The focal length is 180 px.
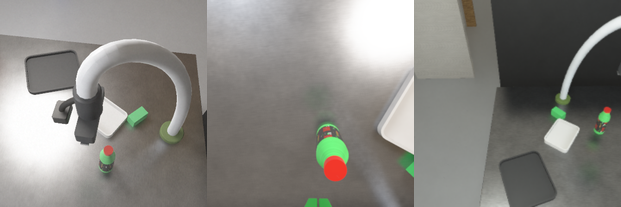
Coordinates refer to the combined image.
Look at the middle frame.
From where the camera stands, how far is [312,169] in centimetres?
40.5

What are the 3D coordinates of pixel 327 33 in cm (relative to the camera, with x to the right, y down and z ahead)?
(3.5, -14.5, 37.2)

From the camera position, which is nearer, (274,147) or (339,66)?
(339,66)

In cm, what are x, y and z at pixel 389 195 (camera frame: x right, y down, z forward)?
(17.8, 20.8, 40.5)

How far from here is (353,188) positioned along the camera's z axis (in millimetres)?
407

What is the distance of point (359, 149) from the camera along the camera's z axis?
0.396m

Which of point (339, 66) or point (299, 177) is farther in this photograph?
point (299, 177)

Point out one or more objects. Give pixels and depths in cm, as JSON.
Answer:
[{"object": "bottle", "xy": [331, 152], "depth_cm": 25.8}]

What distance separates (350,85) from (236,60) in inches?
9.84

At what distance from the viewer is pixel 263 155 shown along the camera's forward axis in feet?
1.333

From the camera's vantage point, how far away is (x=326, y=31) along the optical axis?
0.372m

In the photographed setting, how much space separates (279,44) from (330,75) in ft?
0.410

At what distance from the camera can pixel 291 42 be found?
37.7 cm

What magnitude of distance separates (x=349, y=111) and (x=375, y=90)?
0.070 metres

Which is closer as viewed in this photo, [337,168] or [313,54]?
[337,168]

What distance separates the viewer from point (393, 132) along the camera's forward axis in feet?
1.268

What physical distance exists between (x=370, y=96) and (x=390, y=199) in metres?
0.240

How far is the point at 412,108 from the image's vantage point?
0.379 metres
